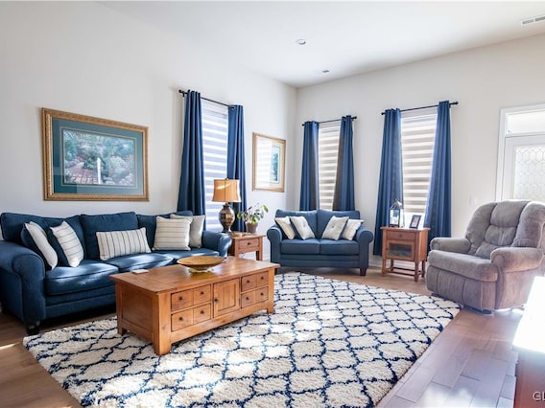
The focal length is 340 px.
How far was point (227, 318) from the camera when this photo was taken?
2795 millimetres

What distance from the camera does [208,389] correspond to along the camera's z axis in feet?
6.40

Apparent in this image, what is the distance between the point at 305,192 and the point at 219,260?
146 inches

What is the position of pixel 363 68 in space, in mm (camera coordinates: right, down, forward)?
(1449, -2177, 5585)

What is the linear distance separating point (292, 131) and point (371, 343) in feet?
15.3

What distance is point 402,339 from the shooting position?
273 cm

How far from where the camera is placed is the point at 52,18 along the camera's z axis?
11.3ft

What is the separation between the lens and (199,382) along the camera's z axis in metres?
2.02

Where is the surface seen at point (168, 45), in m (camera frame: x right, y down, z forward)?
(-1.37, -2.09, 4.48)

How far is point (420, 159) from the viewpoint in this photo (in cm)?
533

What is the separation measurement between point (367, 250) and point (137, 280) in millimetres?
3315

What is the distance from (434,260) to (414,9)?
9.07 feet

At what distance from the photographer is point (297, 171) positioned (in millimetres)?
6600

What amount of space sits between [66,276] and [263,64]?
4.14m

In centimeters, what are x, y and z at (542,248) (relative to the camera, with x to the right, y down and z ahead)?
(272, 45, 358)

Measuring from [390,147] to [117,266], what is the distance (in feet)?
13.9

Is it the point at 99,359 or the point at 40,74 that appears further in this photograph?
the point at 40,74

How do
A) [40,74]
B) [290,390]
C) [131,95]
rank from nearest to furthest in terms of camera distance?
[290,390] < [40,74] < [131,95]

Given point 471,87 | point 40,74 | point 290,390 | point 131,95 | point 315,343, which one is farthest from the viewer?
point 471,87

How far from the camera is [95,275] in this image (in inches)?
117

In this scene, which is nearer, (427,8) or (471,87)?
(427,8)

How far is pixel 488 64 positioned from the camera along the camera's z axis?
475 centimetres

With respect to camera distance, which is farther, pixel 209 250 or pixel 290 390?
pixel 209 250
